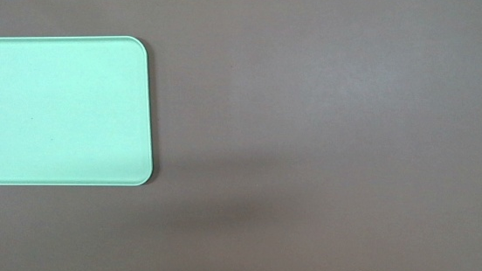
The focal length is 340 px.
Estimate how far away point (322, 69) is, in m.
0.587
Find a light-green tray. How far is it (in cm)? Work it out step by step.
Location: (74, 93)
Edges: (75, 38), (75, 184)
Apparent size = 184 − 38 = 146 px
True size ≈ 26.5 cm
Distance from the camera = focal length × true size ÷ apparent size = 340 × 26.5 ÷ 146 = 61.7 cm
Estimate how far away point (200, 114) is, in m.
0.606
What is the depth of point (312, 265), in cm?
63.1
